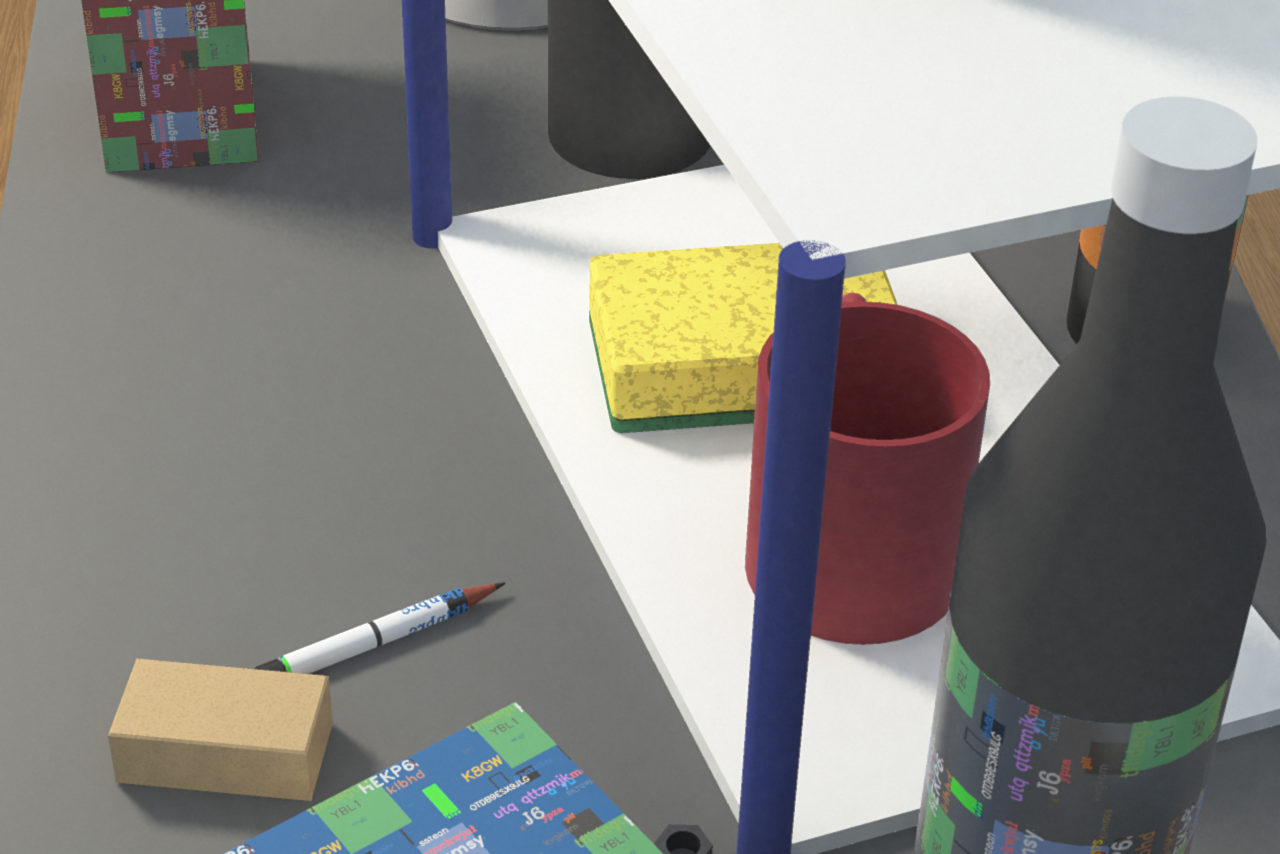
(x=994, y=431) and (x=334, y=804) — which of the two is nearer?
(x=334, y=804)

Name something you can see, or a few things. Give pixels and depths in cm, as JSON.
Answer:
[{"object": "pen", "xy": [380, 631], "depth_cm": 83.3}, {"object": "bottle", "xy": [1109, 539], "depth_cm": 58.4}]

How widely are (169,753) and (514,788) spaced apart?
114mm

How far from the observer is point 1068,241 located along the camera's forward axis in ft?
3.386

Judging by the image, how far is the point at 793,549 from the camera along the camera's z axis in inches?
26.28

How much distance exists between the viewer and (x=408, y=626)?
837 mm

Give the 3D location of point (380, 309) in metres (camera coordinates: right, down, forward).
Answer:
(-0.105, -0.047, 0.985)

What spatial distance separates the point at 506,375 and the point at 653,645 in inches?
6.42

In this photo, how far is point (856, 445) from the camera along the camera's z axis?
77.6cm

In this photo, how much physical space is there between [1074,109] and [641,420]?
28.2cm

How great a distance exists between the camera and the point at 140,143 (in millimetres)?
1049

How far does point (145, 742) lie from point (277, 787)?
4.4cm

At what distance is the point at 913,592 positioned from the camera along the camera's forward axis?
82.1 centimetres

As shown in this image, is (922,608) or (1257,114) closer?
(1257,114)

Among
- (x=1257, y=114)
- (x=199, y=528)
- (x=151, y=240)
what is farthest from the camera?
(x=151, y=240)

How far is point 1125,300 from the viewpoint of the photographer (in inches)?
22.08

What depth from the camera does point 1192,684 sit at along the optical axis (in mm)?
610

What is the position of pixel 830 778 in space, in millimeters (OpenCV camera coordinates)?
(61, 113, 785)
